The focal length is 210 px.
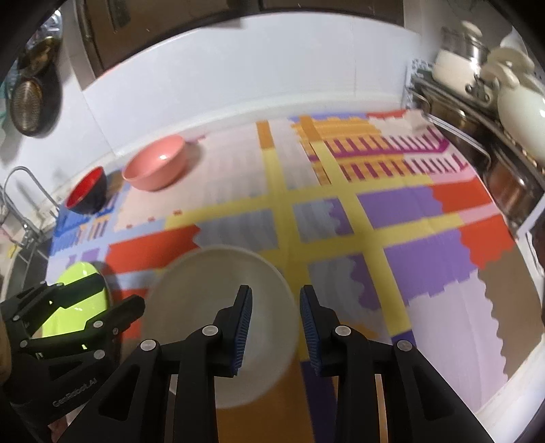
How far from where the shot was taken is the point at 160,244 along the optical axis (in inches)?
10.02

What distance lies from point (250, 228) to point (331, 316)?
0.177 metres

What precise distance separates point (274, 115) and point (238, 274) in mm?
347

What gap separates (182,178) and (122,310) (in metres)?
0.273

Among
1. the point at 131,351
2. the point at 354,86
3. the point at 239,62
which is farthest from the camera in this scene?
the point at 354,86

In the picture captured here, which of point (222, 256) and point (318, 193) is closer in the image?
point (222, 256)

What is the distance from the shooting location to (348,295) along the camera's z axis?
189 mm

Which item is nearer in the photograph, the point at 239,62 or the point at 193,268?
the point at 193,268

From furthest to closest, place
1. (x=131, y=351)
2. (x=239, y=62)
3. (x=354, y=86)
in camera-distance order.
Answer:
(x=354, y=86), (x=239, y=62), (x=131, y=351)

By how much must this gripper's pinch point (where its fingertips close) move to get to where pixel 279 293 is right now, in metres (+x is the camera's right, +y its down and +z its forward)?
(0.002, 0.008, 0.026)

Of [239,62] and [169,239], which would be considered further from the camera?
[239,62]

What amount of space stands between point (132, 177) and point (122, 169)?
143 millimetres

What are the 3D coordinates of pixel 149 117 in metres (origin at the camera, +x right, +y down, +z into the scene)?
(-0.270, -0.250, 0.338)

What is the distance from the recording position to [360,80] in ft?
1.124

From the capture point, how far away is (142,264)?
9.38 inches

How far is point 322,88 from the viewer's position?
0.358 meters

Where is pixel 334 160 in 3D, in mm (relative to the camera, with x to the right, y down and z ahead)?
(92, -117, 307)

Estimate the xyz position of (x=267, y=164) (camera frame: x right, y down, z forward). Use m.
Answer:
(-0.013, -0.111, 0.318)

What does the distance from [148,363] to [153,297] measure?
11.8 cm

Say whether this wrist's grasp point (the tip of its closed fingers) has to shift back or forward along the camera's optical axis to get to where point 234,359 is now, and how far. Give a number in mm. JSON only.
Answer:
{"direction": "back", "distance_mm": 62}

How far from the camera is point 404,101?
36.0 centimetres

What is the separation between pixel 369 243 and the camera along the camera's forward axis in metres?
0.218

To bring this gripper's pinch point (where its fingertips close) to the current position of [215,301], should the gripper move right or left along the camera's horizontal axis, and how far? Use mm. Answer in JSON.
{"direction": "left", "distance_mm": 58}

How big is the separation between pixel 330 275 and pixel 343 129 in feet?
0.985

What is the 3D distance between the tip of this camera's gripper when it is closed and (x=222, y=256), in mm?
68

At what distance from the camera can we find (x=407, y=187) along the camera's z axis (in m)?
0.260

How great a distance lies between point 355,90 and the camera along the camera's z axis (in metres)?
0.364
